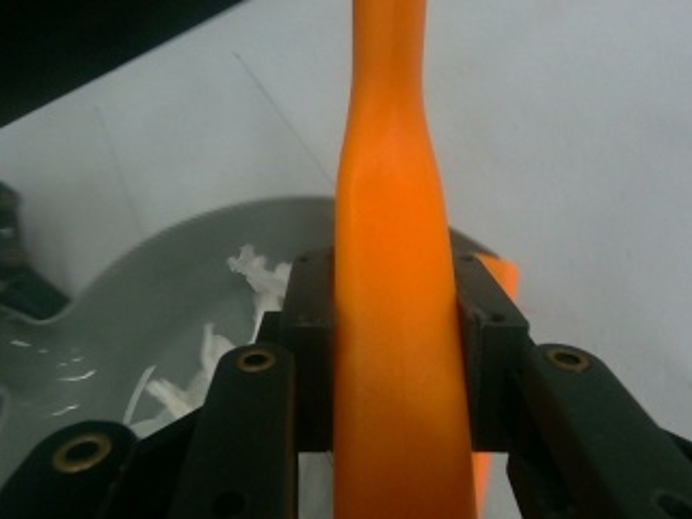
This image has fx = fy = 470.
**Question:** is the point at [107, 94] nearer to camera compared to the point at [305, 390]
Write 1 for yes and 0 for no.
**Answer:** 0

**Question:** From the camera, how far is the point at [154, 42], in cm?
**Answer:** 31.4

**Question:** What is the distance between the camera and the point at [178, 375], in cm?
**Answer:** 18.6

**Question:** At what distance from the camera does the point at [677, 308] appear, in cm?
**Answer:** 15.6

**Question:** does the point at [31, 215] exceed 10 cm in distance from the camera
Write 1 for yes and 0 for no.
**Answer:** 1

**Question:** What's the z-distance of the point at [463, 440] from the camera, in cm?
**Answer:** 7.5

